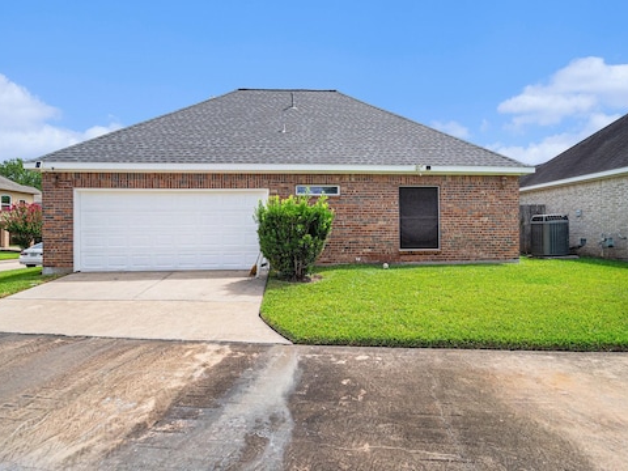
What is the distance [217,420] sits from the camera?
10.0ft

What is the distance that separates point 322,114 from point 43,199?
875 centimetres

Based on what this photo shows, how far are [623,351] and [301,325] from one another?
13.0 ft

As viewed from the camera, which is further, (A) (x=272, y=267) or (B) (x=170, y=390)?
(A) (x=272, y=267)

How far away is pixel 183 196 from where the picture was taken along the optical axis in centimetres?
1042

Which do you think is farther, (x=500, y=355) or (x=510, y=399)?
(x=500, y=355)

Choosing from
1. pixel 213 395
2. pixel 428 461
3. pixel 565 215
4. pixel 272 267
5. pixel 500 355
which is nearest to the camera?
pixel 428 461

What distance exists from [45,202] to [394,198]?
9021 mm

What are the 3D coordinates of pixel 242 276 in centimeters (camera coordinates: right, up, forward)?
(-176, -101, 974)

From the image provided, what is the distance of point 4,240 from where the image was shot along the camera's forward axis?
28.9m

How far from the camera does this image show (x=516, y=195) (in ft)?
37.6

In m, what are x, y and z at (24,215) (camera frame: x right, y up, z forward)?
(-16.85, 1.18, 22.84)

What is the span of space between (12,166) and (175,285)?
64.0 meters

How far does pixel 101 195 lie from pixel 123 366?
7397 mm

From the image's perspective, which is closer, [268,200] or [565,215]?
[268,200]

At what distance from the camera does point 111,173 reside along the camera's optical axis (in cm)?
1013

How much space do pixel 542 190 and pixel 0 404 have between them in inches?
718

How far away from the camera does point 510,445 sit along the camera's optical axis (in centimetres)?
278

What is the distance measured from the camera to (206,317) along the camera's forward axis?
6.18m

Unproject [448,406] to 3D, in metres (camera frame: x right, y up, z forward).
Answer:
(1.12, -1.43, 3.36)

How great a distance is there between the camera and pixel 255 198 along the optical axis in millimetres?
10654

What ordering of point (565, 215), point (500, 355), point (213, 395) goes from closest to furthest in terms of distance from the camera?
point (213, 395), point (500, 355), point (565, 215)

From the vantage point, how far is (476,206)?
11.3 m
